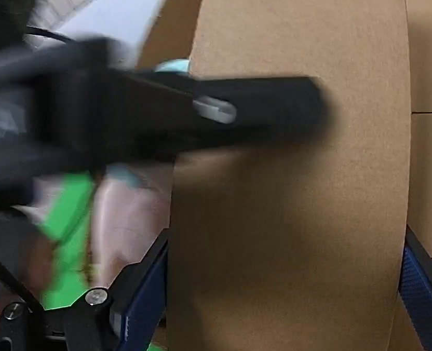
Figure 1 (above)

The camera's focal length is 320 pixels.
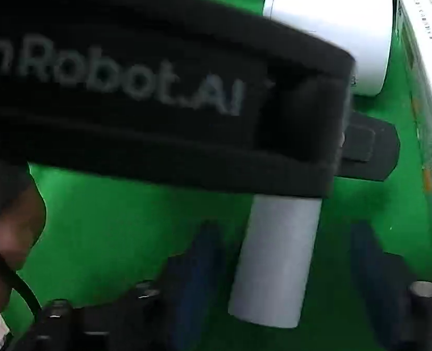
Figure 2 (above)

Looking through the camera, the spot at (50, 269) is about 16 cm away.
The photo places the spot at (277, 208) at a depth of 10 cm.
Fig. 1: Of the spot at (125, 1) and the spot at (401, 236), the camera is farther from the spot at (125, 1).
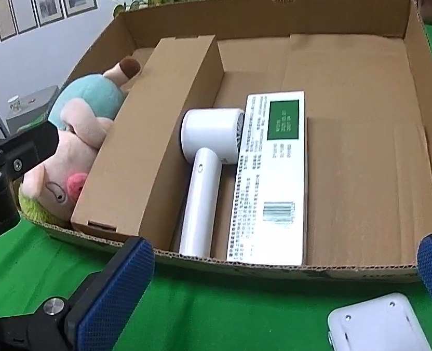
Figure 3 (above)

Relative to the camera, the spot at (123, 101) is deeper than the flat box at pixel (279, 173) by 10 cm.
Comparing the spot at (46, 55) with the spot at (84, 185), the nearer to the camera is the spot at (84, 185).
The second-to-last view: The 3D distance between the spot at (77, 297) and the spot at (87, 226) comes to 4 cm.
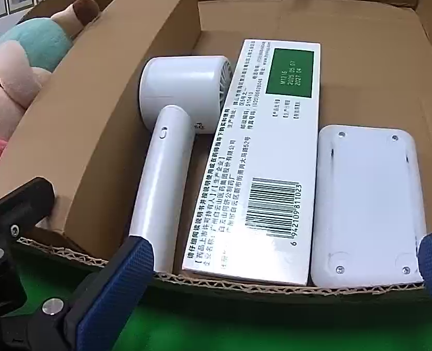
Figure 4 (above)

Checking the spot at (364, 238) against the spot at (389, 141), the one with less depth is the spot at (364, 238).
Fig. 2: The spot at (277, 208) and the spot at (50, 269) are 14 cm apart.
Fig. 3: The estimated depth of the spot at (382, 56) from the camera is 40 cm.
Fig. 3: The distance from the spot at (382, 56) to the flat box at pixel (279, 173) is 27 cm.
